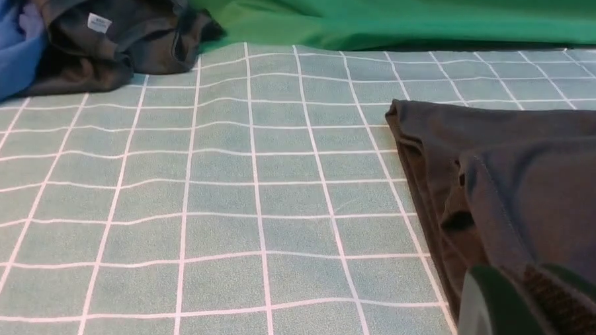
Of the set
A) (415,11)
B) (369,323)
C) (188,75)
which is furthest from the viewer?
(415,11)

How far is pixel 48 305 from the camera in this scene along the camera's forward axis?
317 millimetres

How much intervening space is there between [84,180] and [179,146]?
0.075 m

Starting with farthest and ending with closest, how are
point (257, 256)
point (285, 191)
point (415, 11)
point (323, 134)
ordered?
point (415, 11), point (323, 134), point (285, 191), point (257, 256)

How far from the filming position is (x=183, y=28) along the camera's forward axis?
59.7cm

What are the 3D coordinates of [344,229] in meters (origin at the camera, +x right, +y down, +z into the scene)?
(0.030, 0.039, 0.380)

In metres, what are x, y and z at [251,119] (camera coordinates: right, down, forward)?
(-0.038, -0.040, 0.492)

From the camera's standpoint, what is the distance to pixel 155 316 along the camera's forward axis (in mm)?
314

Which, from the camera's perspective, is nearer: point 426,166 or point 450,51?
point 426,166

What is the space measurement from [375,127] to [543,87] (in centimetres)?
18.5

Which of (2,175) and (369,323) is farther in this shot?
(2,175)

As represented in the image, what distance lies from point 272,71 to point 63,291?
30.7 centimetres

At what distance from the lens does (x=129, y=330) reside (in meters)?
0.306

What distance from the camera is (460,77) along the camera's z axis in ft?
1.883

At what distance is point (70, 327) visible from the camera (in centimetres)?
30.6

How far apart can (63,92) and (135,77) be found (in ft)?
0.220

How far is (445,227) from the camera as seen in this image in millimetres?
365

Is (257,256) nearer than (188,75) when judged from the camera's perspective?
Yes

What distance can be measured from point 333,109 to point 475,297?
1.348 feet

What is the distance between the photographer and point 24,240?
1.179ft

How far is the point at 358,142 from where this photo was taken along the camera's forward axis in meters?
0.470

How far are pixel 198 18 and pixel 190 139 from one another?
19.7cm

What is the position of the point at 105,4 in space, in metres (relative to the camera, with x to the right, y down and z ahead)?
(-0.174, -0.148, 0.536)
